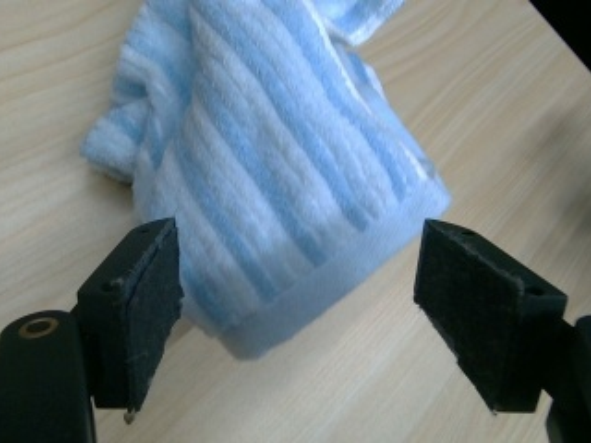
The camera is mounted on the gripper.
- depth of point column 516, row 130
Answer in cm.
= 29.8
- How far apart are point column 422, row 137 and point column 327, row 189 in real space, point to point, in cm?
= 15.6
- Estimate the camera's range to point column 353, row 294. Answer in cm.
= 20.9
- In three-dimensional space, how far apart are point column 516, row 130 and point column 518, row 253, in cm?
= 9.5
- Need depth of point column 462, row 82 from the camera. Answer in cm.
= 29.3
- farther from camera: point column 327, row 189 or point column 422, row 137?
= point column 422, row 137
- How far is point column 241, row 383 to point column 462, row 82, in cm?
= 25.1
